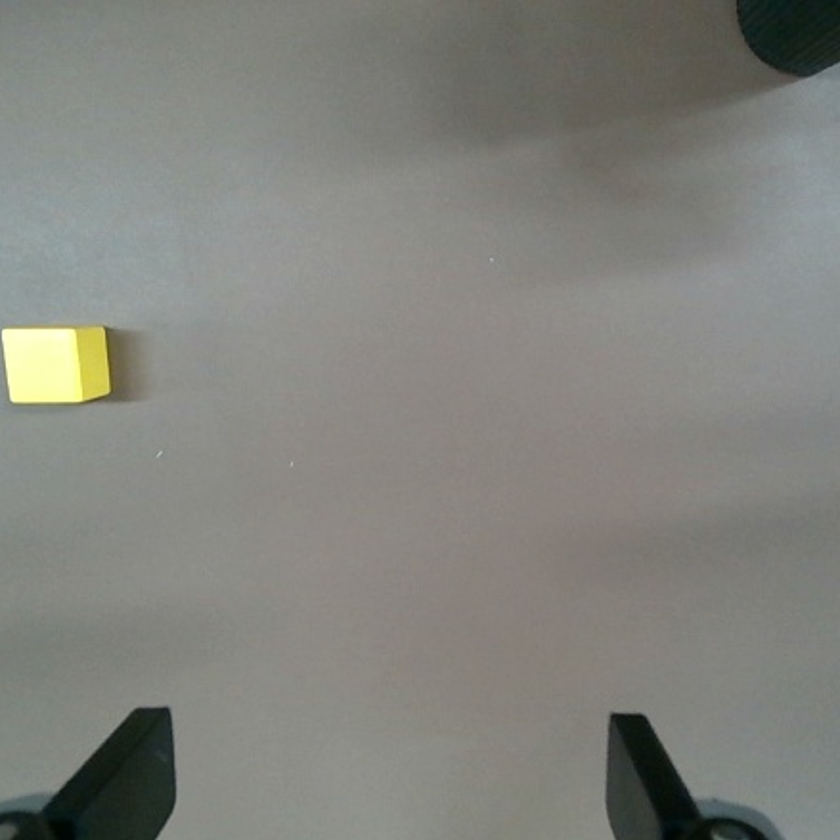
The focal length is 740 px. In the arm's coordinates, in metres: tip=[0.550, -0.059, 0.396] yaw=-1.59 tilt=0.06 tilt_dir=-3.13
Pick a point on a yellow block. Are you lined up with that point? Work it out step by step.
Yellow block: at (56, 364)
Spot straight below the gripper: (425, 447)
Gap right in the image ~ -0.245 m
Gap up in the image ~ 0.068 m
Image right, in the arm's axes = (cos(yaw), sin(yaw)) = (cos(-1.59), sin(-1.59)) = (-0.019, -1.000)
Image up, in the arm's axes = (-sin(yaw), cos(yaw)) = (1.000, -0.019)
Move = gap right * image right + gap up * image up = -0.245 * (-0.019, -1.000) + 0.068 * (1.000, -0.019) = (0.073, 0.244) m
New position = tip + move = (0.550, -0.059) + (0.073, 0.244) = (0.623, 0.185) m
Distance to move = sqrt(0.073**2 + 0.244**2) = 0.255 m
Lined up (within 0.02 m)? 0.255 >= 0.02, so no
